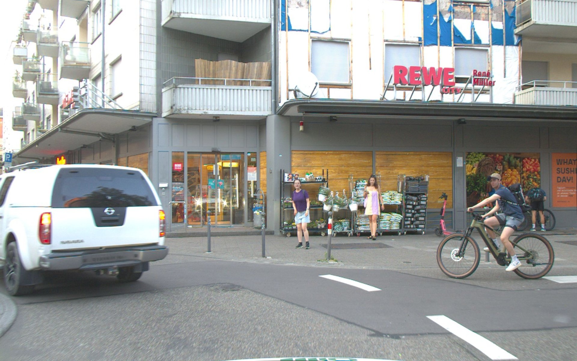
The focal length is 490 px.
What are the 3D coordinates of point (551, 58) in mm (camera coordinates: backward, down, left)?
(-17935, -4177, -9564)

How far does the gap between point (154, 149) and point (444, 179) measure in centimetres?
926

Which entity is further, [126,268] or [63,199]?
[126,268]

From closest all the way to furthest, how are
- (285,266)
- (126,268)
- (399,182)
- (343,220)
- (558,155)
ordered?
(126,268) < (285,266) < (343,220) < (399,182) < (558,155)

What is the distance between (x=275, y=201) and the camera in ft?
48.0

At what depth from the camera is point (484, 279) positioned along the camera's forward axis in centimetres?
781

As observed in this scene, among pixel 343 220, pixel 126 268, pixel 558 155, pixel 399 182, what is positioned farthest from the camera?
pixel 558 155

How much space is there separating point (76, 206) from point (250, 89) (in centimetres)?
930

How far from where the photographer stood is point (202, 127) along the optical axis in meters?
15.4

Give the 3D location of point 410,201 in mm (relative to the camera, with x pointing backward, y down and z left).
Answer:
(-14517, 674, -3499)

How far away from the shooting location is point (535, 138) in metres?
16.3

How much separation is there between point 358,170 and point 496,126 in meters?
4.90

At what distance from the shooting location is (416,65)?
15770 mm

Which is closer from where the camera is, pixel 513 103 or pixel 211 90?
pixel 211 90

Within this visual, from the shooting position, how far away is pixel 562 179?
53.7 ft

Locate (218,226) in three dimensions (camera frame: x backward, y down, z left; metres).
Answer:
(-15.55, 1.49, 2.38)

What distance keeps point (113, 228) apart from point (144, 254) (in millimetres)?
540

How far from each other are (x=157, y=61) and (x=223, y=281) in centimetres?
964

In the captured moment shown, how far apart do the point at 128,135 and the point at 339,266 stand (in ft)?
36.6

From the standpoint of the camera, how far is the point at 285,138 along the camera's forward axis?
1472 cm

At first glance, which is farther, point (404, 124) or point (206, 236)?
point (404, 124)

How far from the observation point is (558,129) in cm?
1638

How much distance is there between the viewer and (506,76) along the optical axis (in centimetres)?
1623
